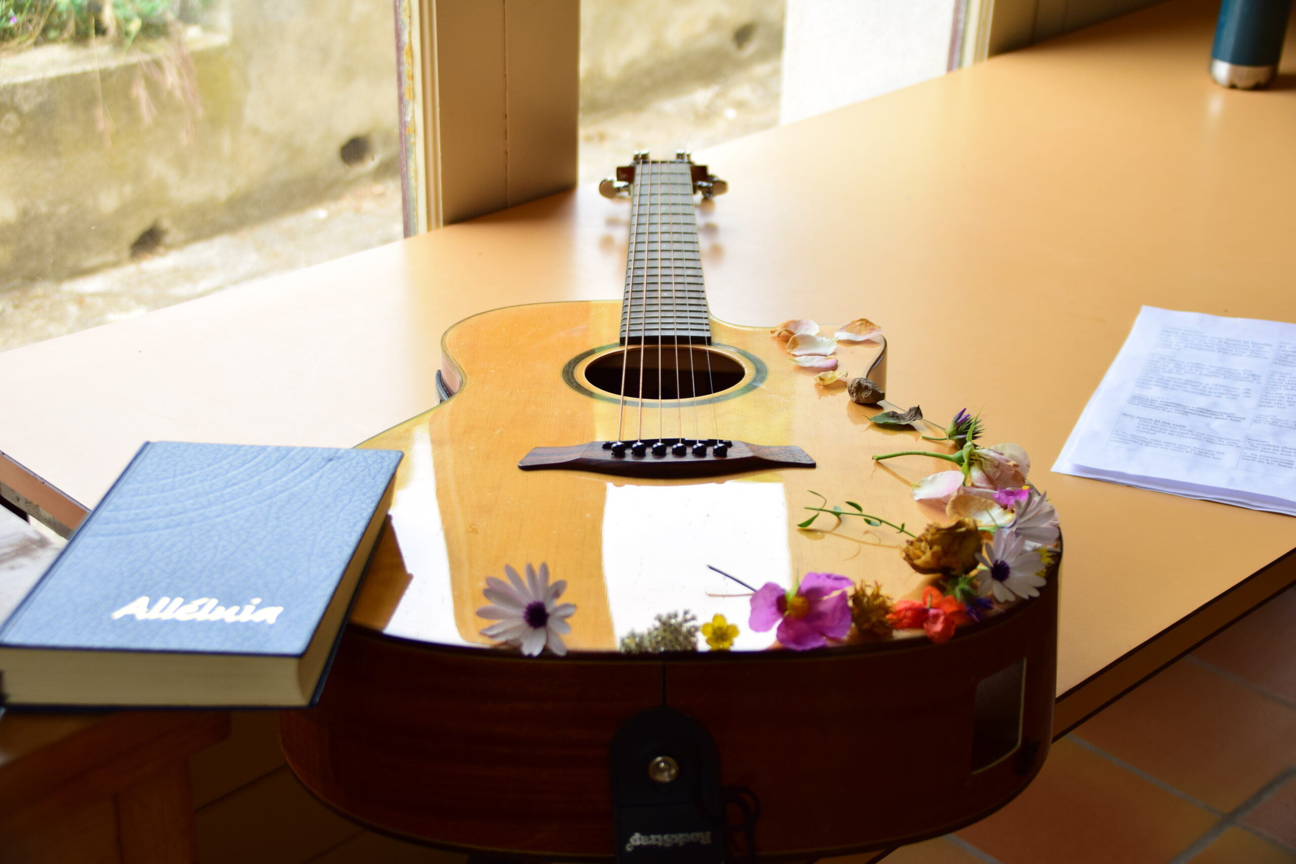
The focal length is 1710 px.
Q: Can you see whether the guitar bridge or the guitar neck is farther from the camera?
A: The guitar neck is further.
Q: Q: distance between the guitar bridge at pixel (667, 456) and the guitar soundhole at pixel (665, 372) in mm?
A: My estimate is 171mm.
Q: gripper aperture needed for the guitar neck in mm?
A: Close to 55mm.
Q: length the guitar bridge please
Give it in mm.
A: I make the guitar bridge about 159mm.
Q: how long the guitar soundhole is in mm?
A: Estimated 103mm.
